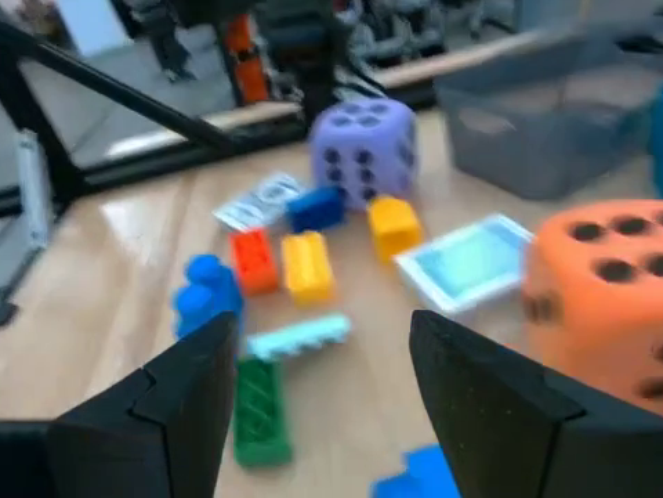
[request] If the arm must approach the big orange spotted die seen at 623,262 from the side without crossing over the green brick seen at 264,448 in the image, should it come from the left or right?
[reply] Right.
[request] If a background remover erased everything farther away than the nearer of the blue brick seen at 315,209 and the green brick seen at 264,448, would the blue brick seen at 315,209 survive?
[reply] No.
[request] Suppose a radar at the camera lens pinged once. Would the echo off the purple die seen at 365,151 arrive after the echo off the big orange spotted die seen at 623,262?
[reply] Yes.
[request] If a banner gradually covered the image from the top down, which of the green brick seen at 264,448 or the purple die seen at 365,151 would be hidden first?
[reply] The purple die.
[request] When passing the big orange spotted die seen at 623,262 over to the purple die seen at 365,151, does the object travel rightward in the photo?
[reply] No.
